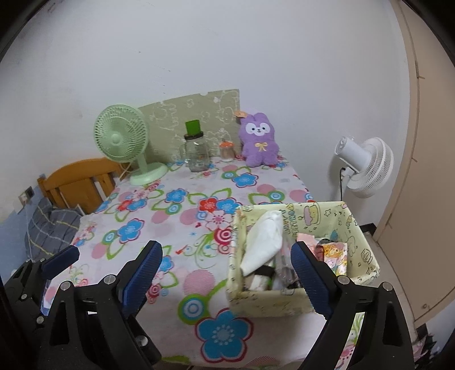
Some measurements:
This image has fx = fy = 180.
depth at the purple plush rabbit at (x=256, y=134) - 600 mm
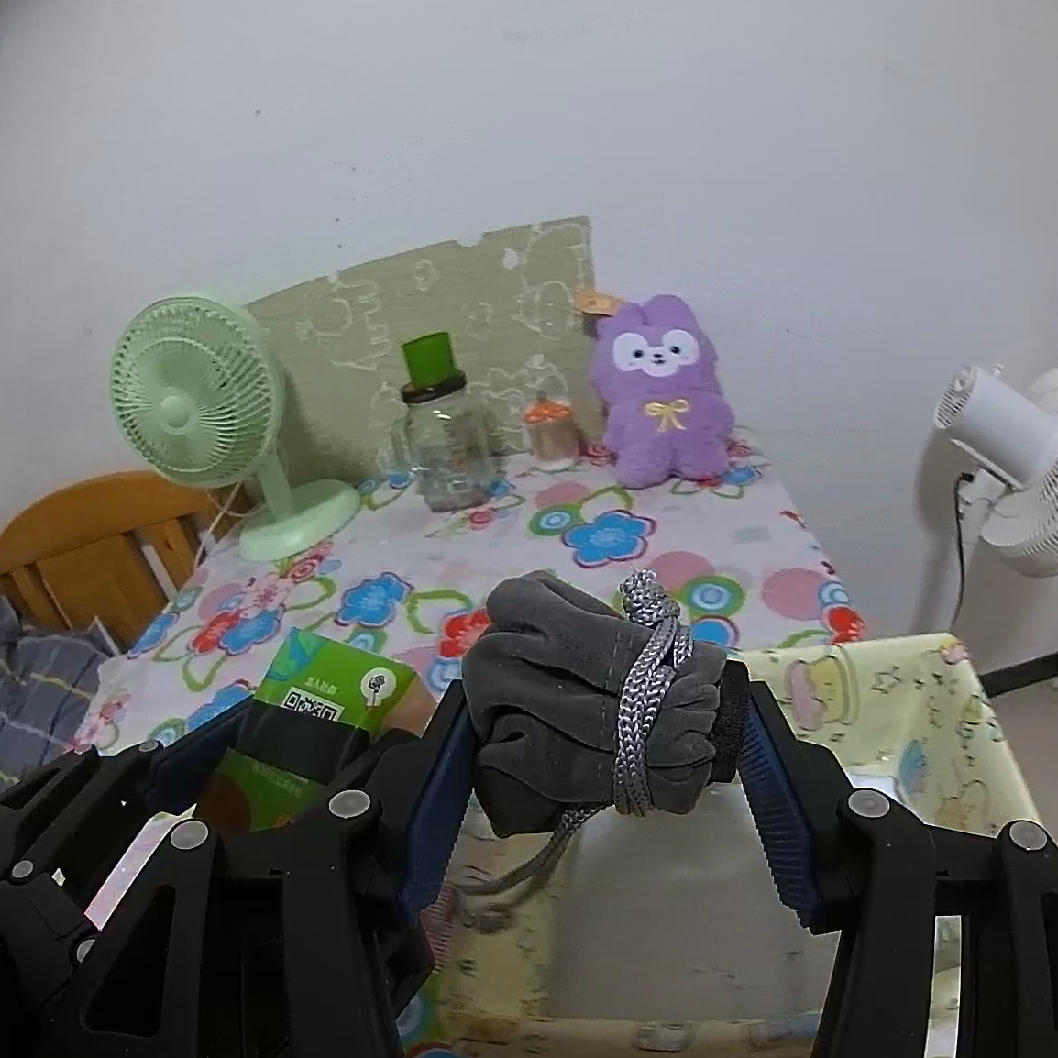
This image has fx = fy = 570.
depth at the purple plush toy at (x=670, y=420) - 556 mm
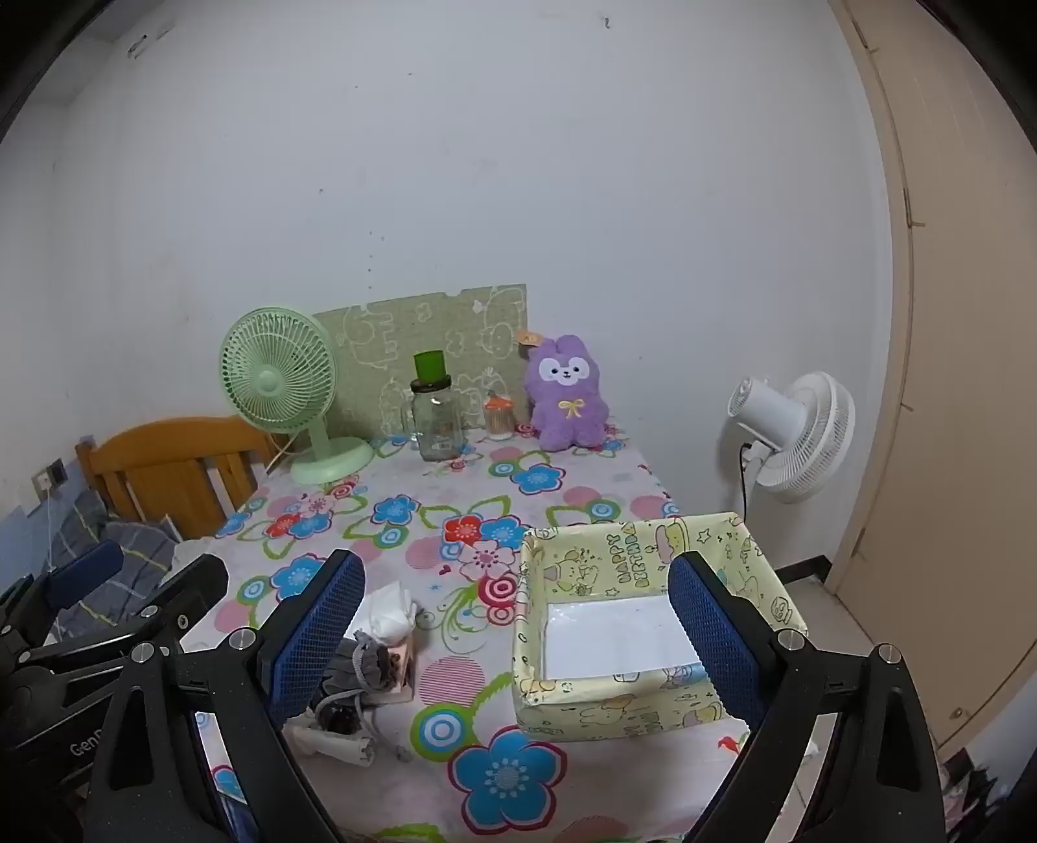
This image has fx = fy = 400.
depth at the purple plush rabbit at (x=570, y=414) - 676 mm
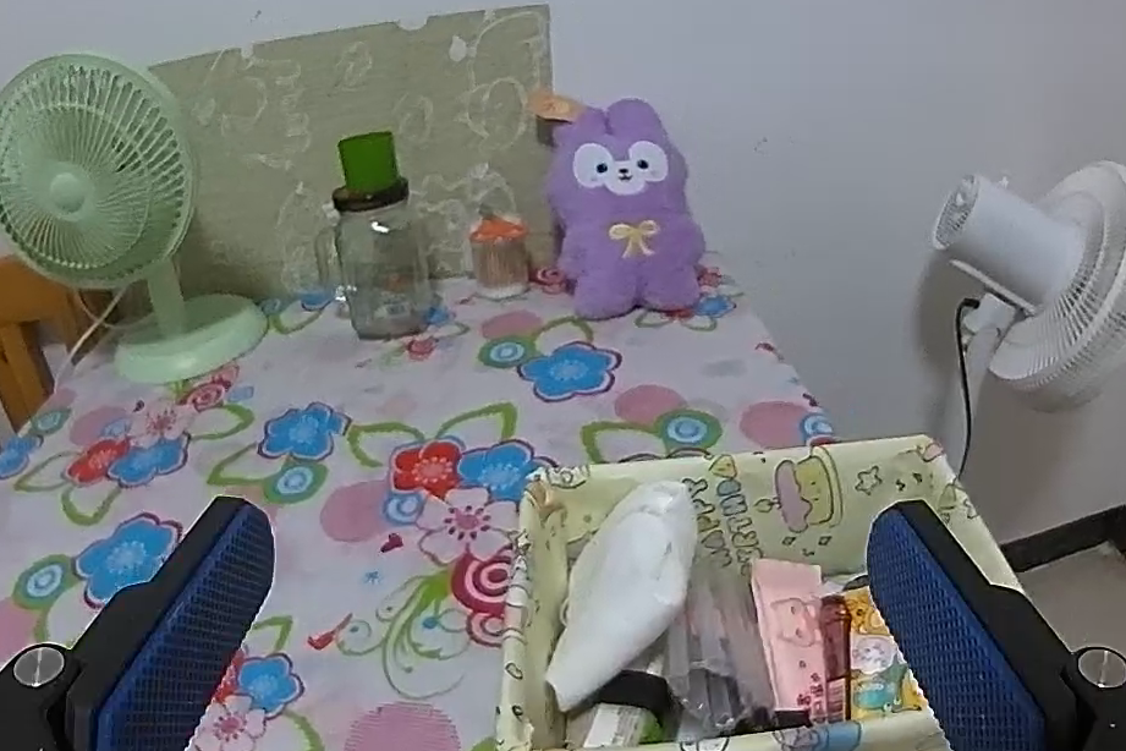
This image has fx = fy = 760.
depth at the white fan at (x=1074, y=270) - 664 mm
